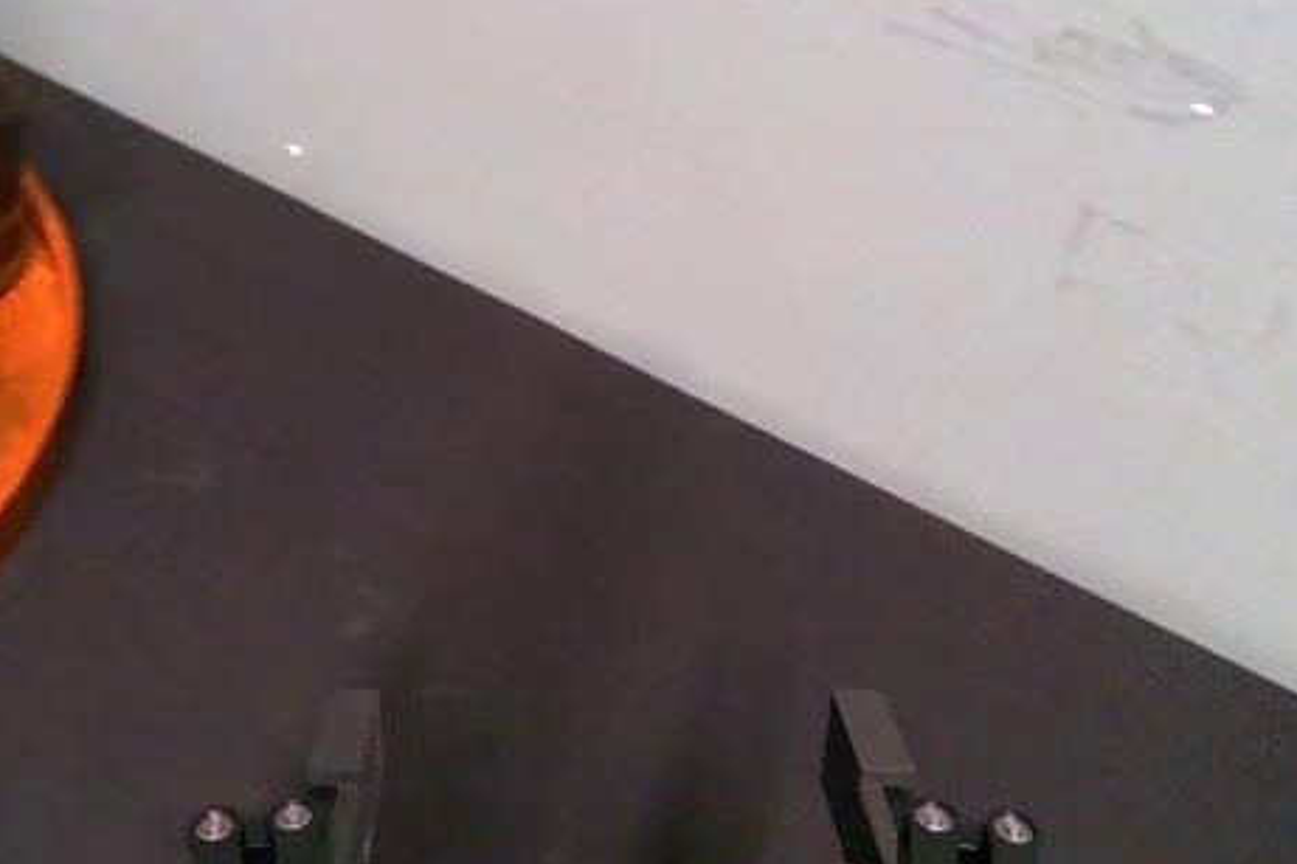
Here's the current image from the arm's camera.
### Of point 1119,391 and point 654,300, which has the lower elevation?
point 654,300

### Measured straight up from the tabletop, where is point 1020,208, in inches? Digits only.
4.3

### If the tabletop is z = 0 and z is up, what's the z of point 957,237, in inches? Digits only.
3.7

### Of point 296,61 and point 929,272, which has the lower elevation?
point 296,61

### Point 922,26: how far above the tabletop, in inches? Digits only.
5.8

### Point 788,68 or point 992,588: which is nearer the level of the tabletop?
point 992,588

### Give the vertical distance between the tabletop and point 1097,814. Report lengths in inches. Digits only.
0.0

